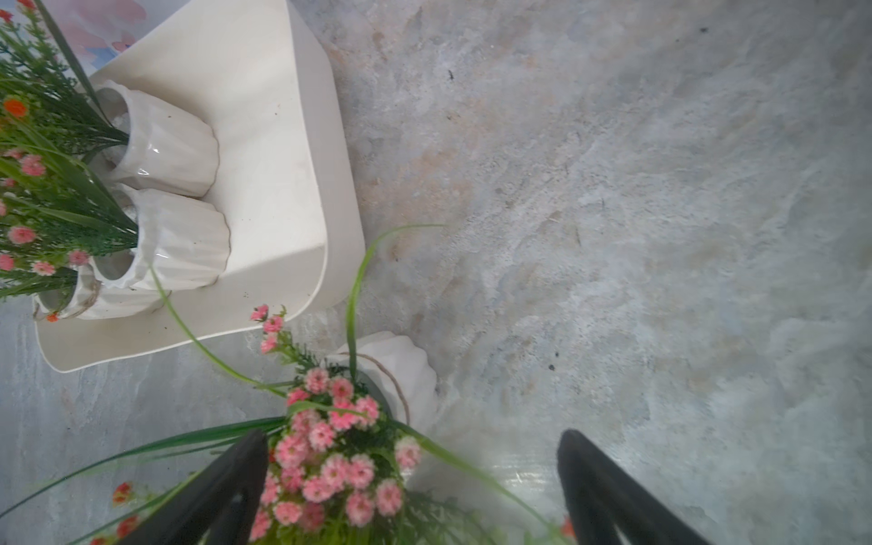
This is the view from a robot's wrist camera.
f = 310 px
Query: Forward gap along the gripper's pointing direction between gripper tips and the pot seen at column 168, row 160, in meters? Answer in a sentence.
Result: Looking down the gripper's axis, the fingertips are behind the pot seen at column 168, row 160 by 0.238 meters.
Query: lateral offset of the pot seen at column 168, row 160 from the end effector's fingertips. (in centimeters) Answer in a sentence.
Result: The TCP must translate sideways to align with the pot seen at column 168, row 160, by 23.8 centimeters to the left.
